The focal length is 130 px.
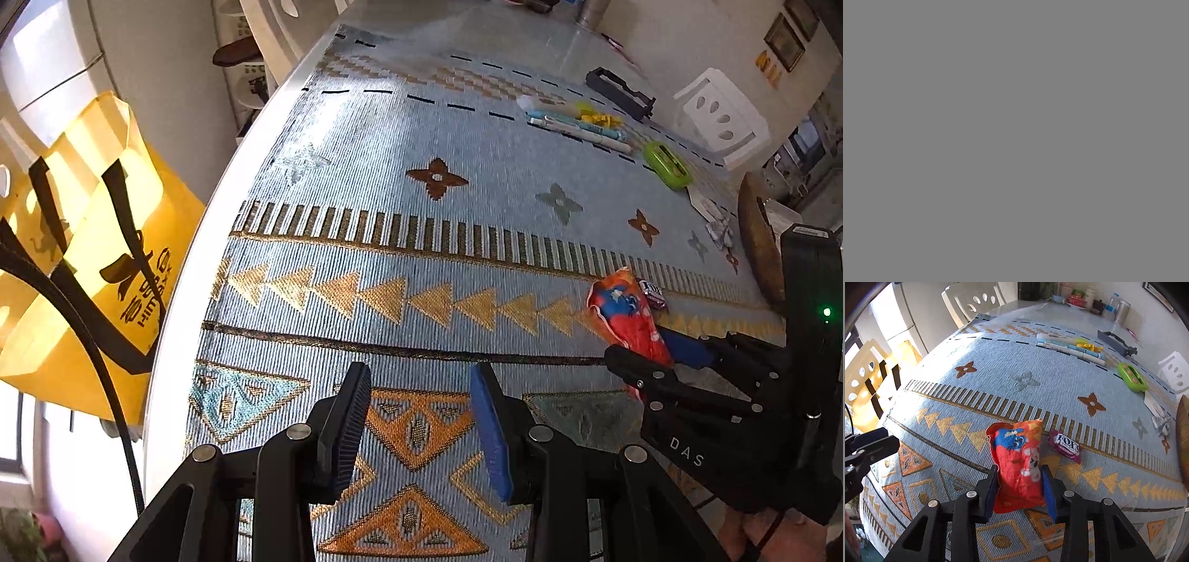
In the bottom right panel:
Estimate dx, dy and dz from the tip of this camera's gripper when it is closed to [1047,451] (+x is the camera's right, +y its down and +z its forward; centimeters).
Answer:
(2.9, -1.9, 0.7)

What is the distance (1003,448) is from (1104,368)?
0.241 metres

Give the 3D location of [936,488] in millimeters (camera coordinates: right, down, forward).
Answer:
(-92, 60, 120)

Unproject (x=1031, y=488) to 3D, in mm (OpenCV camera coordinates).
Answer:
(11, 43, 100)

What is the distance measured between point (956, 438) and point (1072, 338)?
28.8 centimetres

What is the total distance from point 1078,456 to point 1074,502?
0.237ft

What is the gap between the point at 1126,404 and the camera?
162 millimetres

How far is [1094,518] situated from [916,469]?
18.8cm

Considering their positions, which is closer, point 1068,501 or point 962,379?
point 1068,501

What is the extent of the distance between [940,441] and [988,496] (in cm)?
10.3

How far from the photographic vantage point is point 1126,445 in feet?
0.447

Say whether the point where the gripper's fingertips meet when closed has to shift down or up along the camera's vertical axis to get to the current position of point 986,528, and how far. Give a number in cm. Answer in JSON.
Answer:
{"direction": "down", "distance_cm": 5.7}

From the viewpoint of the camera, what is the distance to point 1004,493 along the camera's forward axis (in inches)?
4.05

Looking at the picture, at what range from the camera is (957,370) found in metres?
0.185

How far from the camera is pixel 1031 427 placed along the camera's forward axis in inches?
4.76

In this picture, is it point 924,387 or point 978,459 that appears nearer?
point 978,459

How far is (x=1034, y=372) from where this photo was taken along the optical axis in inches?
7.02

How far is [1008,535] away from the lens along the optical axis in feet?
0.339

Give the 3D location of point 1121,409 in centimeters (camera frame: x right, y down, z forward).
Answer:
(16.0, -3.9, 15.7)

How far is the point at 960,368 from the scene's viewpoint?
18.7 centimetres

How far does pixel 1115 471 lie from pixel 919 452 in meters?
0.244

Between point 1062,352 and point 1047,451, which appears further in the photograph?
point 1062,352

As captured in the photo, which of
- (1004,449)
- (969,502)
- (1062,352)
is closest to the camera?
(969,502)

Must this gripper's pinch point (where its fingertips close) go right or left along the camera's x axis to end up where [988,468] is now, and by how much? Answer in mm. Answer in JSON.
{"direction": "left", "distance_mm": 31}

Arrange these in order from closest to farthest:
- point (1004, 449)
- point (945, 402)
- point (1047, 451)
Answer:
point (1004, 449), point (1047, 451), point (945, 402)

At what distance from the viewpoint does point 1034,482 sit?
0.102 metres

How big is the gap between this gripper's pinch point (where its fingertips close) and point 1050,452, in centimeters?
3.8
